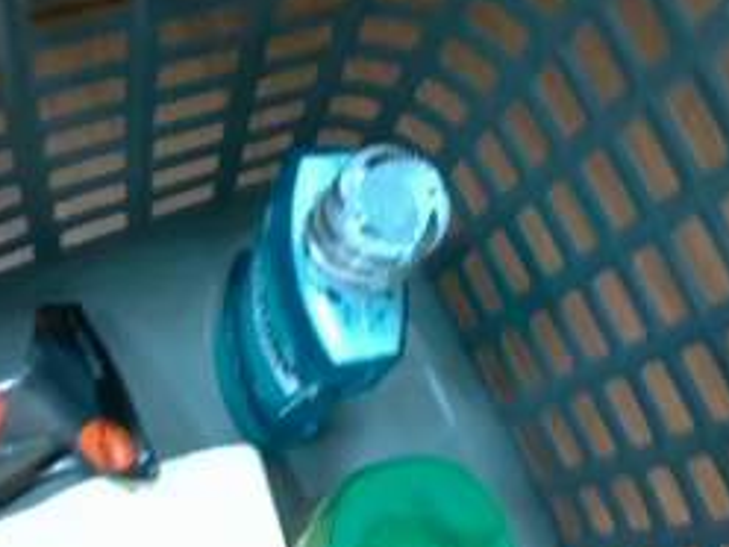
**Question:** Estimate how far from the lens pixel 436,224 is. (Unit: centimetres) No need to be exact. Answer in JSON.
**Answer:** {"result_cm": 25}

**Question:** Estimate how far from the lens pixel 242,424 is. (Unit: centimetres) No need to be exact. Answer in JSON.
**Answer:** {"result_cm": 38}

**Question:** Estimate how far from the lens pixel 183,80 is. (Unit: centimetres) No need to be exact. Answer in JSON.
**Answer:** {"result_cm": 31}

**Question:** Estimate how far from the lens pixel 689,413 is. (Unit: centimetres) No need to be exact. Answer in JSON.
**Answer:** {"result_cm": 31}

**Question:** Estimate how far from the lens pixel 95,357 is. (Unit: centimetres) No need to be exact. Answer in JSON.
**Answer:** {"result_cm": 36}

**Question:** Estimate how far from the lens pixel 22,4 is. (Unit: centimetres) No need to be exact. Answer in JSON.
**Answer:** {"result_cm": 24}

